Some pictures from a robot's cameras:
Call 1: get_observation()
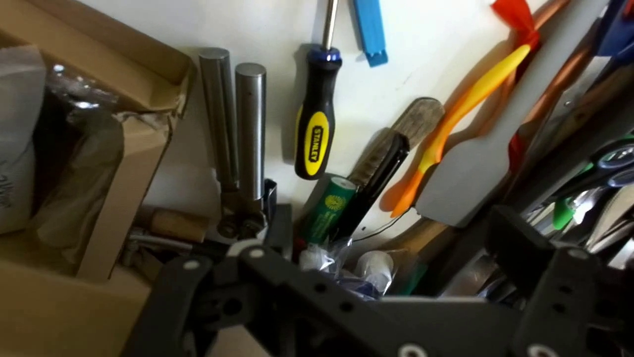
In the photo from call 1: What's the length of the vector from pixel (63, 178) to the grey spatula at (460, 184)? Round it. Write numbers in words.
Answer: Twenty-nine centimetres
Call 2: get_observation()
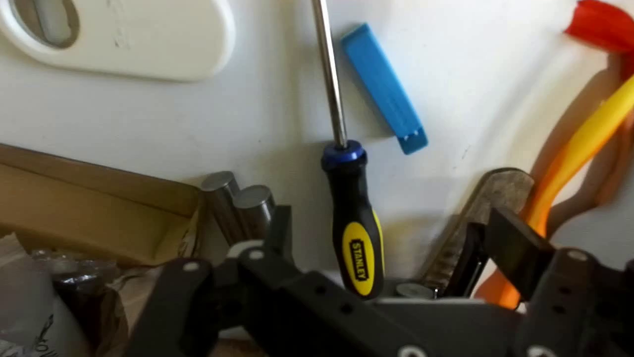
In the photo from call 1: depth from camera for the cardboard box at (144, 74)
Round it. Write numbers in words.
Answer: Twenty-three centimetres
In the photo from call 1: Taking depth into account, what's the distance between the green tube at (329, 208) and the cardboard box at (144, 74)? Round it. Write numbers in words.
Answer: Sixteen centimetres
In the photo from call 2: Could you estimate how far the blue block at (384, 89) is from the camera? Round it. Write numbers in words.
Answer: Sixteen centimetres
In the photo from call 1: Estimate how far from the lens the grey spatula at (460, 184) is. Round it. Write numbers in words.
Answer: Twenty-nine centimetres
